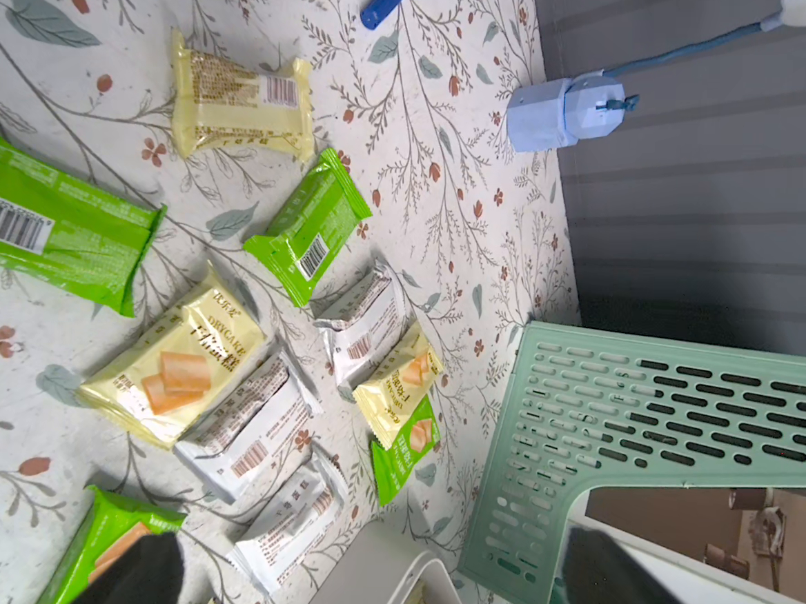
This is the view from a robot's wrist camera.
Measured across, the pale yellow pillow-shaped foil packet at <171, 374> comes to 1.9 inches.
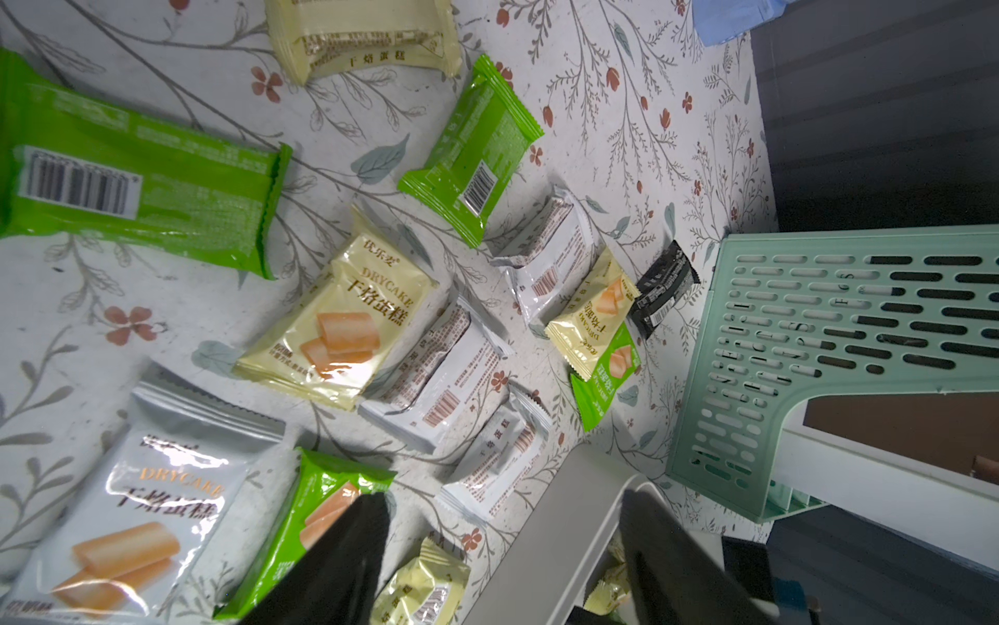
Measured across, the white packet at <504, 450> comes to 1.6 inches.
